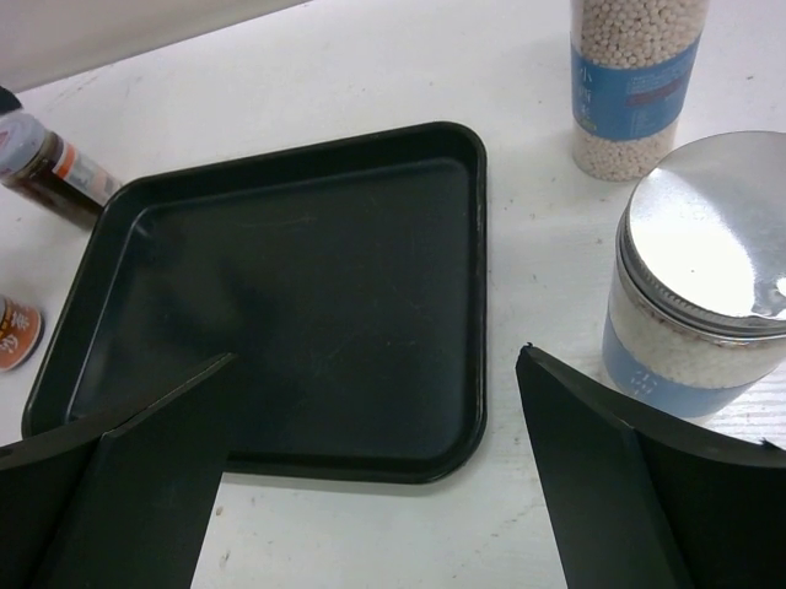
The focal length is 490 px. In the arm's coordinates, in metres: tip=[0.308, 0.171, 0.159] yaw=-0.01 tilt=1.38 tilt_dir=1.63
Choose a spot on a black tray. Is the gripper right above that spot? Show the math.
Black tray: at (326, 263)
Going straight down, the gripper lands at: (465, 439)
Error right in the image ≈ -0.093 m
Error up in the image ≈ 0.135 m
Image right, in the arm's axes = (cos(yaw), sin(yaw)) = (cos(-0.01), sin(-0.01)) = (1.000, -0.010)
Image up, in the arm's axes = (-sin(yaw), cos(yaw)) = (0.010, 1.000)
Move = error right × image right + error up × image up = -0.093 × (1.000, -0.010) + 0.135 × (0.010, 1.000) = (-0.092, 0.136) m
Target = tip + move = (0.308, 0.171) + (-0.092, 0.136) = (0.216, 0.307) m
Length of the move = √((-0.092)² + 0.136²) = 0.164 m
Lined up (within 0.02 m)? 0.164 ≥ 0.02, so no
